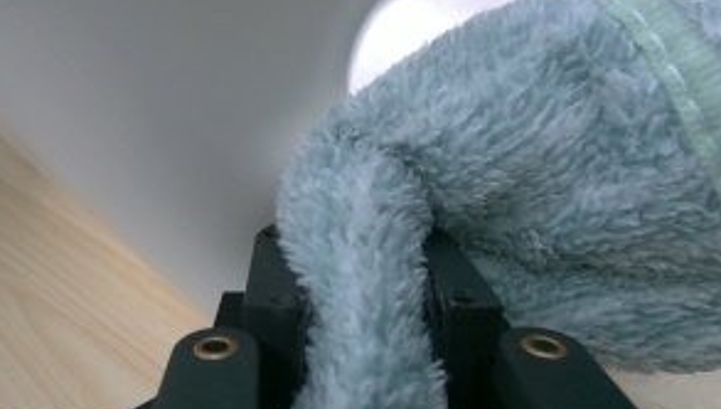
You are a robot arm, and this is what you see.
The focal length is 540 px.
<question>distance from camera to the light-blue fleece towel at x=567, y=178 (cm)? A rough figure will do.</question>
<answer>9 cm.</answer>
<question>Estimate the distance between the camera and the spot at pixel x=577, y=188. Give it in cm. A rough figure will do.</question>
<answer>9 cm, roughly.</answer>
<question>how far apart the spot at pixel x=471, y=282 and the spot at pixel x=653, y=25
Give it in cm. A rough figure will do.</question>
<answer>About 4 cm, straight-line.</answer>
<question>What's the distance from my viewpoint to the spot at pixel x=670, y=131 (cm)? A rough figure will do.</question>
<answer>Close to 8 cm.</answer>
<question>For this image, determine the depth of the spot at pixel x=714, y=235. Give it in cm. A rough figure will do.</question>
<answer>That's 8 cm.</answer>
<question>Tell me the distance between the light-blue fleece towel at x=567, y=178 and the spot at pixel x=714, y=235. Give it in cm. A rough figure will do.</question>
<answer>Just about 2 cm.</answer>
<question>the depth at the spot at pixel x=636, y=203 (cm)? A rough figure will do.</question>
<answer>Roughly 8 cm.</answer>
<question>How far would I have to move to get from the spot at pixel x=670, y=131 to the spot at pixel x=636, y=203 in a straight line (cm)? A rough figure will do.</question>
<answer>They're about 1 cm apart.</answer>
